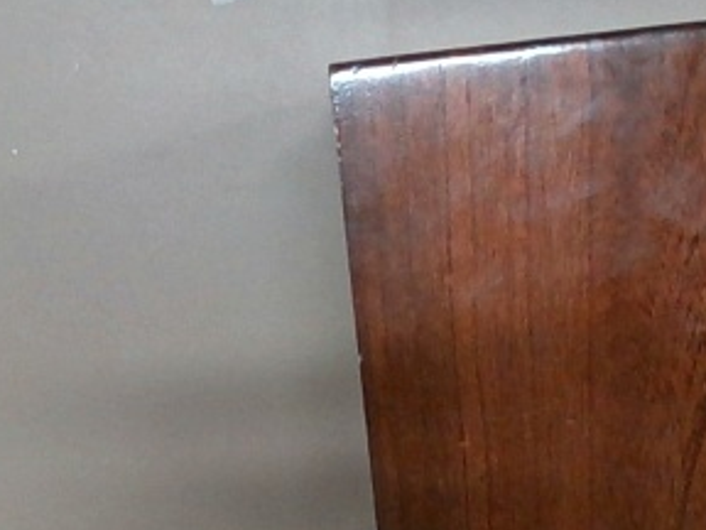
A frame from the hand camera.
What's the camera's distance to pixel (x=440, y=158)? Use inches. Number only. 14.2
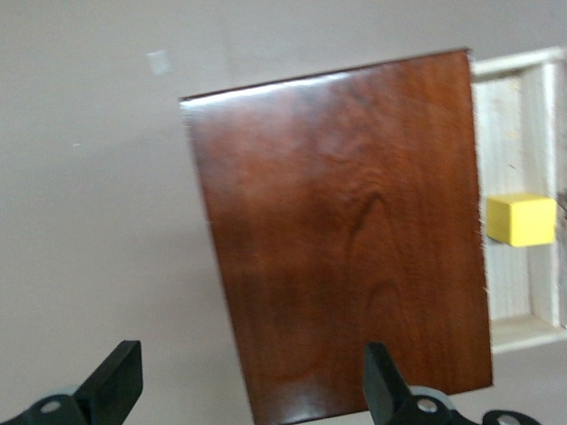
What's the camera's distance to pixel (x=0, y=68)? Use inches. Number only. 19.7
